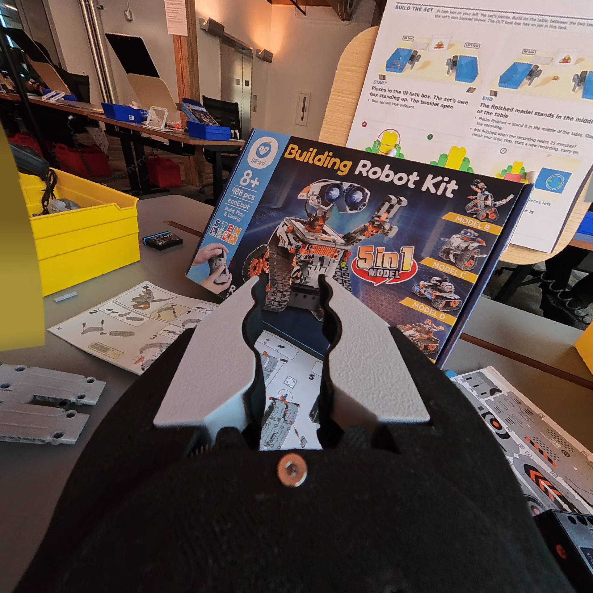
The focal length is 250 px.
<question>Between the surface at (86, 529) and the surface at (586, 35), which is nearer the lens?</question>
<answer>the surface at (86, 529)</answer>
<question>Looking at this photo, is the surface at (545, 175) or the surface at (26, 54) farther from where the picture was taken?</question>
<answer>the surface at (26, 54)</answer>
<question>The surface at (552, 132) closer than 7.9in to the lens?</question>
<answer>no</answer>
